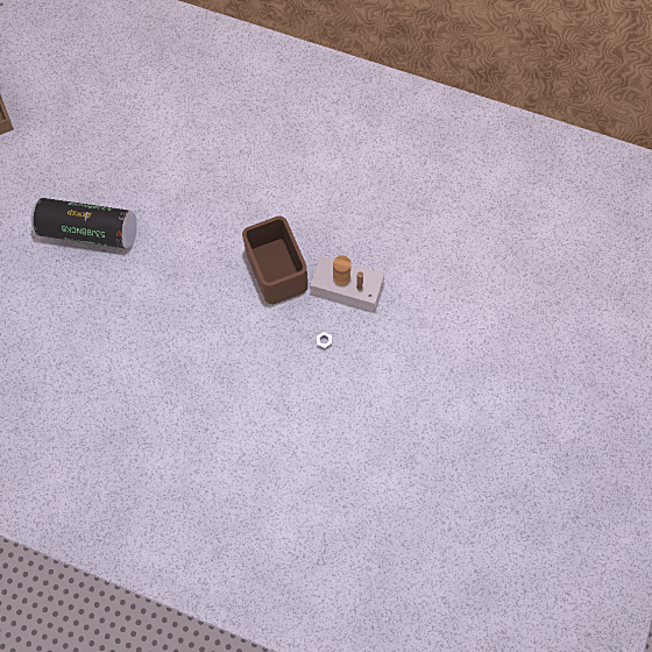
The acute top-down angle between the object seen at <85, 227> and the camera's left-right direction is 9°.
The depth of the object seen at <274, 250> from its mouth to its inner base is 5.8 centimetres.
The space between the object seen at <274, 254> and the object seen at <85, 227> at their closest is 15.8 centimetres.
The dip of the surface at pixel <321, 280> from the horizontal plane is 0°.
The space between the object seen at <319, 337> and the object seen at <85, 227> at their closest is 28.8 centimetres.
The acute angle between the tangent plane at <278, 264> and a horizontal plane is 0°.
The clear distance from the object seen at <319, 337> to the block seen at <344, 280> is 5.1 centimetres.
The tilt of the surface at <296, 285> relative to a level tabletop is 90°.
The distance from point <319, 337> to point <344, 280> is 8.3 centimetres.
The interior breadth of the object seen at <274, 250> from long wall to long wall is 5.3 centimetres.
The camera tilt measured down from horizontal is 69°.
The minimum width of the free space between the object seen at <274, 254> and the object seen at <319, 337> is 6.6 centimetres.
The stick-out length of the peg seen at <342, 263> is 4.3 centimetres.
